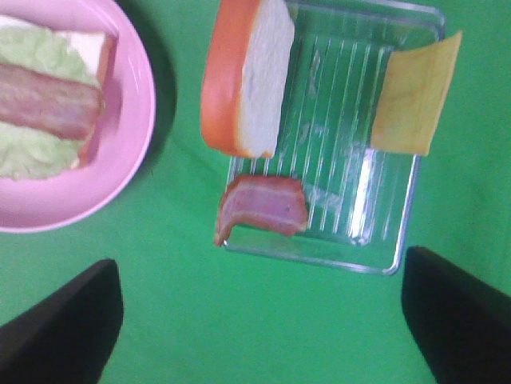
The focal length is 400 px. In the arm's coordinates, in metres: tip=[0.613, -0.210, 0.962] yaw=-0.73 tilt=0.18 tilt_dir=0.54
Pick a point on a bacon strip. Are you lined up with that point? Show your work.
Bacon strip: at (59, 107)
Going straight down, the gripper lands at: (237, 173)
Error right in the image ~ -0.131 m
Error up in the image ~ 0.044 m
Image right, in the arm's axes = (cos(yaw), sin(yaw)) = (cos(-0.73), sin(-0.73)) = (0.745, -0.667)
Image up, in the arm's axes = (-sin(yaw), cos(yaw)) = (0.667, 0.745)
Move = error right * image right + error up * image up = -0.131 * (0.745, -0.667) + 0.044 * (0.667, 0.745) = (-0.068, 0.120) m
Goal = tip + move = (0.613, -0.210) + (-0.068, 0.120) = (0.545, -0.090) m
Length of the move = sqrt((-0.068)**2 + 0.120**2) = 0.138 m
Lined up (within 0.02 m)? 0.138 >= 0.02, so no
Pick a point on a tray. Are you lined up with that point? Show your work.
Tray: at (357, 186)
Going straight down, the gripper lands at: (237, 173)
Error right in the image ~ 0.102 m
Error up in the image ~ -0.017 m
Image right, in the arm's axes = (cos(yaw), sin(yaw)) = (cos(-0.73), sin(-0.73)) = (0.745, -0.667)
Image up, in the arm's axes = (-sin(yaw), cos(yaw)) = (0.667, 0.745)
Move = error right * image right + error up * image up = 0.102 * (0.745, -0.667) + (-0.017) * (0.667, 0.745) = (0.065, -0.081) m
Goal = tip + move = (0.613, -0.210) + (0.065, -0.081) = (0.678, -0.291) m
Length of the move = sqrt(0.065**2 + (-0.081)**2) = 0.104 m
Lined up (within 0.02 m)? 0.104 >= 0.02, so no
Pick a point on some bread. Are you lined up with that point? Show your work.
Bread: at (245, 74)
Going straight down, the gripper lands at: (237, 173)
Error right in the image ~ 0.001 m
Error up in the image ~ 0.065 m
Image right, in the arm's axes = (cos(yaw), sin(yaw)) = (cos(-0.73), sin(-0.73)) = (0.745, -0.667)
Image up, in the arm's axes = (-sin(yaw), cos(yaw)) = (0.667, 0.745)
Move = error right * image right + error up * image up = 0.001 * (0.745, -0.667) + 0.065 * (0.667, 0.745) = (0.044, 0.048) m
Goal = tip + move = (0.613, -0.210) + (0.044, 0.048) = (0.657, -0.162) m
Length of the move = sqrt(0.044**2 + 0.048**2) = 0.065 m
Lined up (within 0.02 m)? 0.065 >= 0.02, so no
